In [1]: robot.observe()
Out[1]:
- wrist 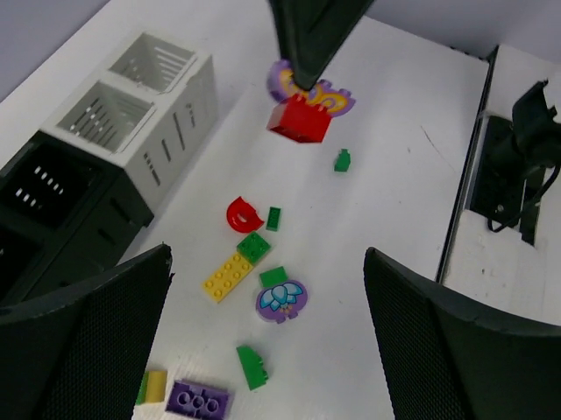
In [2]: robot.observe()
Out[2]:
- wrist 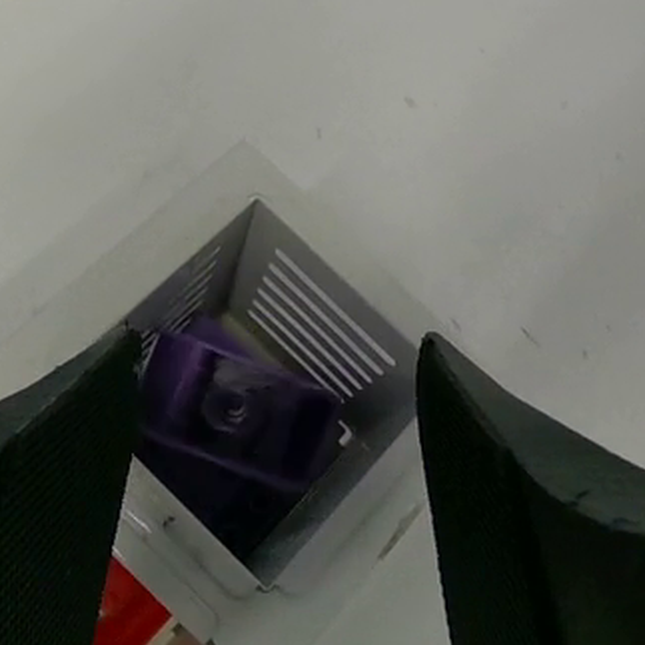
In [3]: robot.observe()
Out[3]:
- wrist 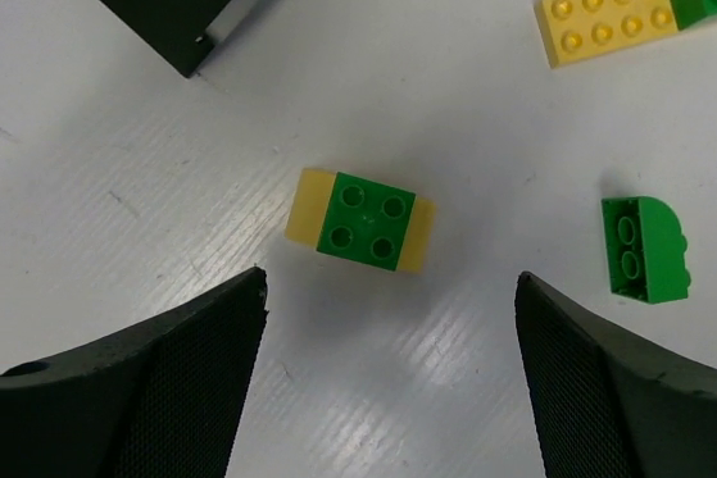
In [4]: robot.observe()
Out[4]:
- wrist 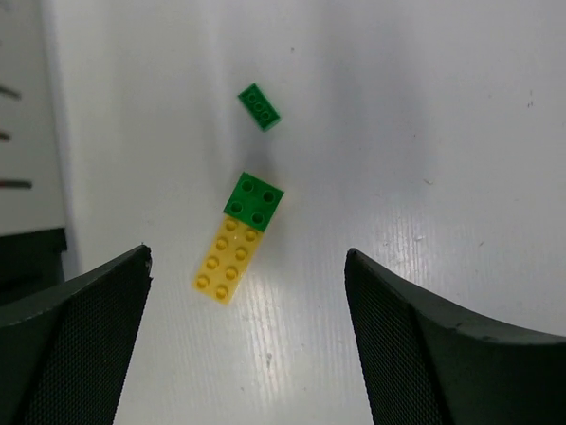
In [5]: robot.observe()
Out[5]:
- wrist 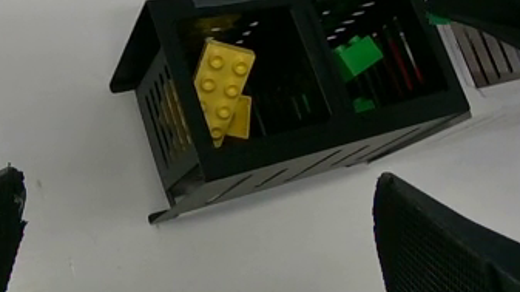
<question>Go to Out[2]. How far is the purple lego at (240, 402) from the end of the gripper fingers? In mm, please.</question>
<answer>99 mm</answer>
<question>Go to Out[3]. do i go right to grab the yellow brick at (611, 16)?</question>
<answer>yes</answer>
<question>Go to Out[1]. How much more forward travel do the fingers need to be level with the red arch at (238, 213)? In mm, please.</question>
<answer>217 mm</answer>
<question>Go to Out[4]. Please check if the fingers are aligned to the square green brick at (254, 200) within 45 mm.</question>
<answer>no</answer>
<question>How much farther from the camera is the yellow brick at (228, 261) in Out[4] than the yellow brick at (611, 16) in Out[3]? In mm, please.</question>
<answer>38 mm</answer>
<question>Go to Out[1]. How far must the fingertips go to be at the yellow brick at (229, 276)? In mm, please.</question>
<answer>302 mm</answer>
